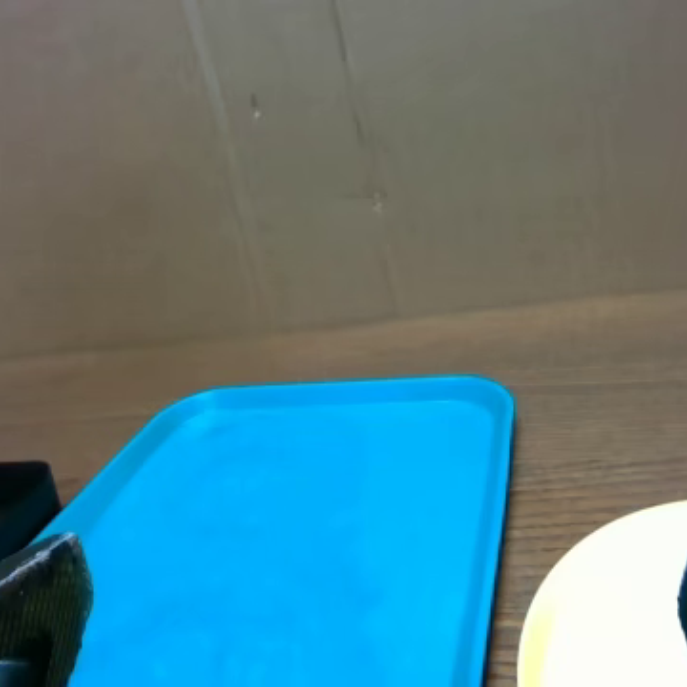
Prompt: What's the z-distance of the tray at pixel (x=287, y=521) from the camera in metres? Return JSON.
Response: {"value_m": 0.389}

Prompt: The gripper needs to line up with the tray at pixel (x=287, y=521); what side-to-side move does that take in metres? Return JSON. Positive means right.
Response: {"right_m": -0.061}

